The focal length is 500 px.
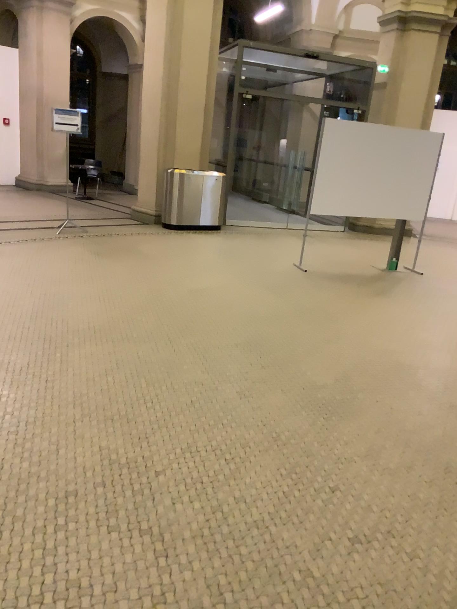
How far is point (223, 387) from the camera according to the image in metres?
3.22

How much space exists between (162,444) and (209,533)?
0.64 m

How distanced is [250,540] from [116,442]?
87 cm

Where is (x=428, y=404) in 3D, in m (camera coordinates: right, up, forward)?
(1.32, -0.70, 3.29)

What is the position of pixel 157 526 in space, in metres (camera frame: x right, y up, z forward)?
(-0.28, -0.91, 2.00)

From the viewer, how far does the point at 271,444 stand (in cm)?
266

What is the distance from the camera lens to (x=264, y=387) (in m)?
3.29

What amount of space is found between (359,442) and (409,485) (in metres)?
0.39

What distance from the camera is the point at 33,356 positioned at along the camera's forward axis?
3.34 meters

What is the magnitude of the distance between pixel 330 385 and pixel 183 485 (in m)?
1.50

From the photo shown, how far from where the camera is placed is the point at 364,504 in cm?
226

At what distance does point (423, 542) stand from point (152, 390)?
169cm

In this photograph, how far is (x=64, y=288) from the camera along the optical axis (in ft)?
15.8

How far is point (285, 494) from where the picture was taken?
2.27m

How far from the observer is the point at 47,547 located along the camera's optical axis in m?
1.85

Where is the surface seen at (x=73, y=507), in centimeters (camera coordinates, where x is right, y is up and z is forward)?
(-63, -85, 205)

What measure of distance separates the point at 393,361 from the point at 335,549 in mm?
2213

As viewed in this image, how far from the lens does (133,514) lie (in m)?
2.05
